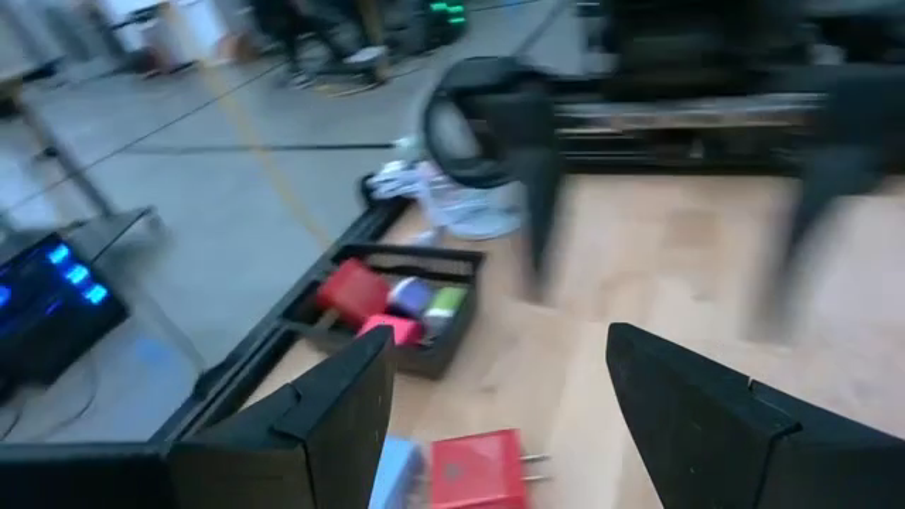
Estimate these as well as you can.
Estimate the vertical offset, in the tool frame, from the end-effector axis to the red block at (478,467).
down 153 mm
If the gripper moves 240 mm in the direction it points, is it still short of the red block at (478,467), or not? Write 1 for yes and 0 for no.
0
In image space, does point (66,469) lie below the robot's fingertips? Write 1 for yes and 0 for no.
1
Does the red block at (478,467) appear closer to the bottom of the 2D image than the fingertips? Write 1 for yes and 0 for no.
1
